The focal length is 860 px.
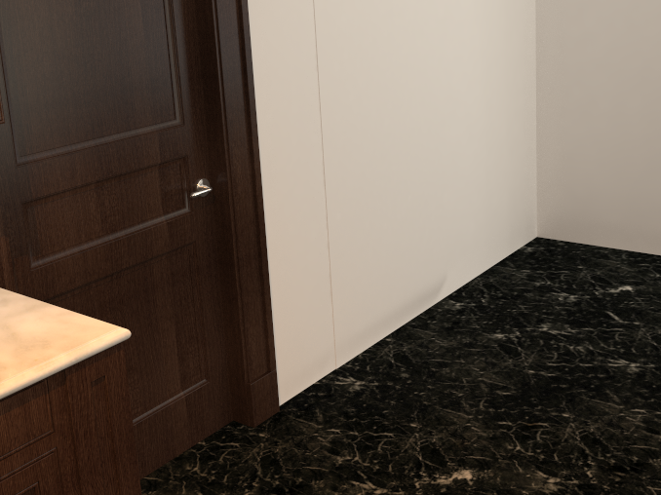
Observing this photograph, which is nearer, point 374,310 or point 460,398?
point 460,398

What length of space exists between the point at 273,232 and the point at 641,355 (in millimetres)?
1614

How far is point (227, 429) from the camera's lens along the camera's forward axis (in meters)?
3.22

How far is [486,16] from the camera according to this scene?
426cm

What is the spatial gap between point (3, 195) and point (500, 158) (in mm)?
2918

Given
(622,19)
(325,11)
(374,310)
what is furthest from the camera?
(622,19)

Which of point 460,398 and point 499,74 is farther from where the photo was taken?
point 499,74

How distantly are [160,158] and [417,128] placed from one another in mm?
1483

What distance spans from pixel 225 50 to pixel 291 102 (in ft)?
1.36

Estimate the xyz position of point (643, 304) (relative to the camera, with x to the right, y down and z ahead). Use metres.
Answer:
(1.45, 0.26, 4.12)

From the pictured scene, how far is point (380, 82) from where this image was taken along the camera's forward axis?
360 centimetres

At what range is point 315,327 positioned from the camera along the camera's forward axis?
3.48 metres

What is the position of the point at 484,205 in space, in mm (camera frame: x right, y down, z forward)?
(795, -223, 4523)

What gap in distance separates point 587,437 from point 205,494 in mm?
1309

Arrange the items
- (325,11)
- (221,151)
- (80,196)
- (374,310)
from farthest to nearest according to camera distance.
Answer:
(374,310)
(325,11)
(221,151)
(80,196)

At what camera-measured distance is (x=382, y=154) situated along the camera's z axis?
369cm

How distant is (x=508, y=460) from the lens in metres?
2.96

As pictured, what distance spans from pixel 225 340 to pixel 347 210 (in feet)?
2.49

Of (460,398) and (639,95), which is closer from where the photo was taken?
(460,398)

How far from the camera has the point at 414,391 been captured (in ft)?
11.3

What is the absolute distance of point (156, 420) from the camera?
116 inches

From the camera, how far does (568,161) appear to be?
4.86 metres

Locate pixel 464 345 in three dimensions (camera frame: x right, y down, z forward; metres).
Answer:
(0.57, 0.42, 3.80)
